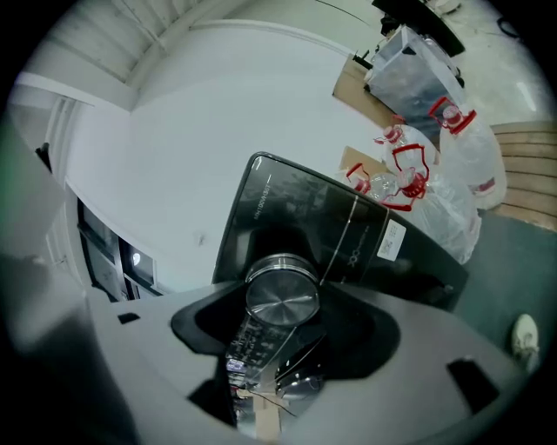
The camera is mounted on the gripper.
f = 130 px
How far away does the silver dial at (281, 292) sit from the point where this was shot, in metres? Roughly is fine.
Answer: 0.09
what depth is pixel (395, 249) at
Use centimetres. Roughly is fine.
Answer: 11
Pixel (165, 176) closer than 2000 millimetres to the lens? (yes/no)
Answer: yes
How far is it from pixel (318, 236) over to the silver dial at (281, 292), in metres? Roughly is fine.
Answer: 0.05
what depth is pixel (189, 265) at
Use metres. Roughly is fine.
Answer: 0.92
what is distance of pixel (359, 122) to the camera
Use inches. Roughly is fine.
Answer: 30
